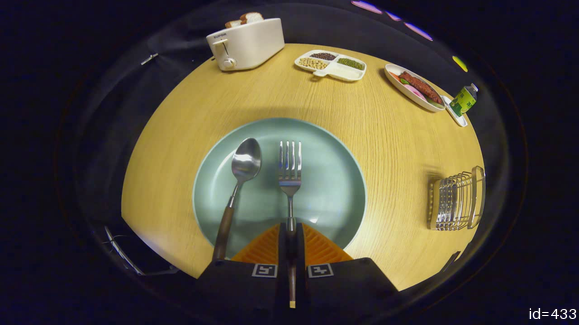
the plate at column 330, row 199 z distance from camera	6.7 inches
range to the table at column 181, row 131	9.1 inches
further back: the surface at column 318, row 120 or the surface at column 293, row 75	The surface at column 293, row 75
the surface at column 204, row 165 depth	6.8 inches
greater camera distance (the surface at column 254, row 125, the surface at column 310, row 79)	The surface at column 310, row 79
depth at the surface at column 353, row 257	5.8 inches
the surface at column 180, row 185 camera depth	7.6 inches
